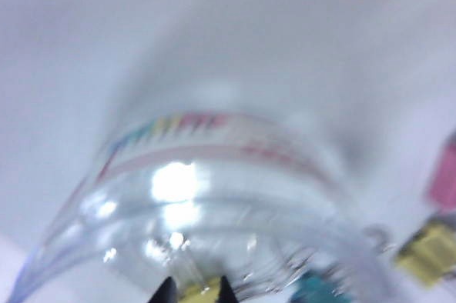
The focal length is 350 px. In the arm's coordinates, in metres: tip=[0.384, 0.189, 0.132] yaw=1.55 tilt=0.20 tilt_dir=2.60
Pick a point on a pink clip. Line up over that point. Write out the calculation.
Pink clip: at (453, 184)
Going straight down, the gripper lands at: (200, 197)
Offset right in the picture ≈ 0.100 m
Offset up in the picture ≈ 0.005 m
Picture right, in the arm's axes = (cos(yaw), sin(yaw)) = (cos(1.55), sin(1.55)) = (0.021, 1.000)
Picture up, in the arm's axes = (-sin(yaw), cos(yaw)) = (-1.000, 0.021)
Move = offset right * picture right + offset up * picture up = 0.100 * (0.021, 1.000) + 0.005 * (-1.000, 0.021) = (-0.003, 0.100) m
Goal = tip + move = (0.384, 0.189) + (-0.003, 0.100) = (0.381, 0.289) m
Length of the move = sqrt((-0.003)^2 + 0.100^2) = 0.100 m
Lined up to begin with (within 0.02 m)? 0.100 >= 0.02, so no
